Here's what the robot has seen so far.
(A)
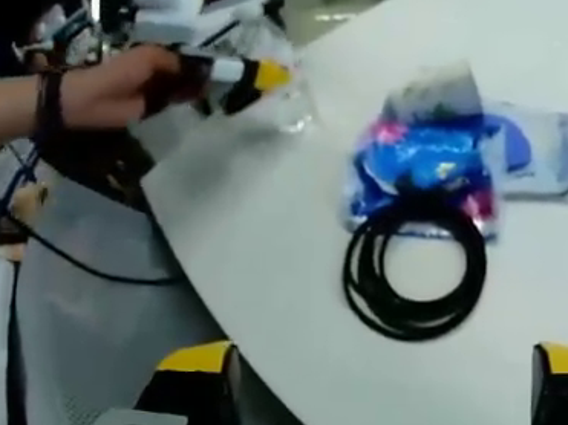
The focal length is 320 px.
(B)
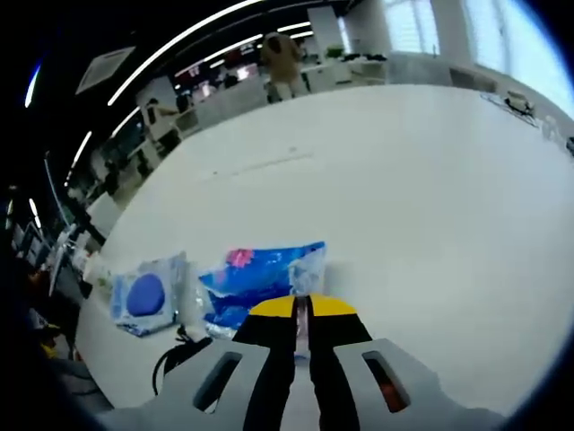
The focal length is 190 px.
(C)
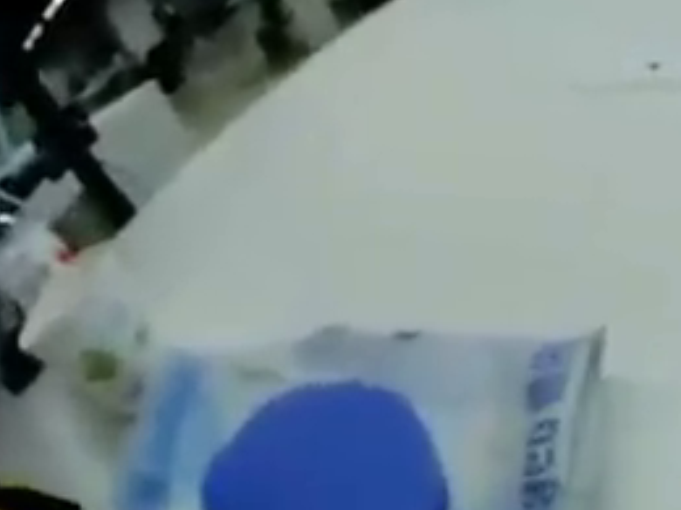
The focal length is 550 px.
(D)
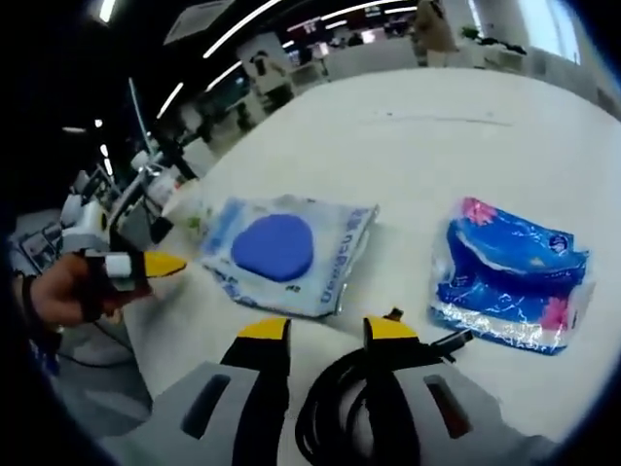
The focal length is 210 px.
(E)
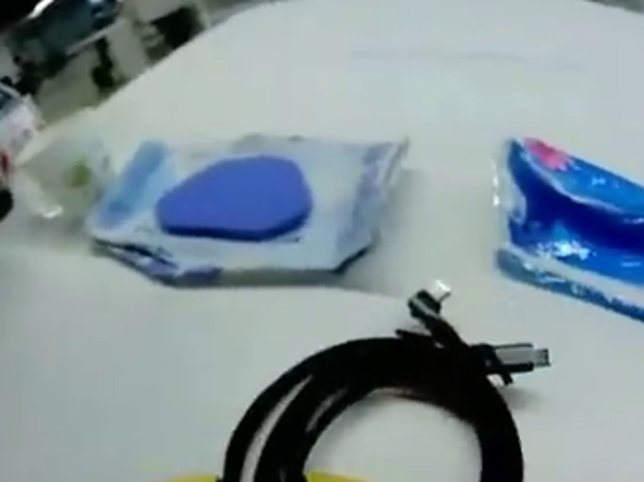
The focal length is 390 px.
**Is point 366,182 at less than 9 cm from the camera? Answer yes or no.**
no

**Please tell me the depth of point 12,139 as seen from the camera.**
approximately 26 cm

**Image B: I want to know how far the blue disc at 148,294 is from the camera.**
approximately 20 cm

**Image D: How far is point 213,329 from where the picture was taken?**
approximately 18 cm

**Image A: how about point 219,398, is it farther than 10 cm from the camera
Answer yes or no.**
no

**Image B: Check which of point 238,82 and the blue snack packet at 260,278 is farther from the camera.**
point 238,82

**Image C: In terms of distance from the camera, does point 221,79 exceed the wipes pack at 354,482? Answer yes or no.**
yes

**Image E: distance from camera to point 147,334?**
approximately 18 cm

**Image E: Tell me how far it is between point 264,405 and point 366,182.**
approximately 13 cm

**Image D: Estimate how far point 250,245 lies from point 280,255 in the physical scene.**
approximately 5 cm

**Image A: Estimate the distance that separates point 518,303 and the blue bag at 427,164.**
approximately 14 cm

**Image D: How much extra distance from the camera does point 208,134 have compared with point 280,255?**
approximately 376 cm

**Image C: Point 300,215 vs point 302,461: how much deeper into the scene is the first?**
approximately 18 cm

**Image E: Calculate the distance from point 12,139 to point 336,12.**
approximately 62 cm

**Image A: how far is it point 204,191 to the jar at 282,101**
approximately 15 cm

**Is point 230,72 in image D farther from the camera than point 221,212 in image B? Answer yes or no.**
yes

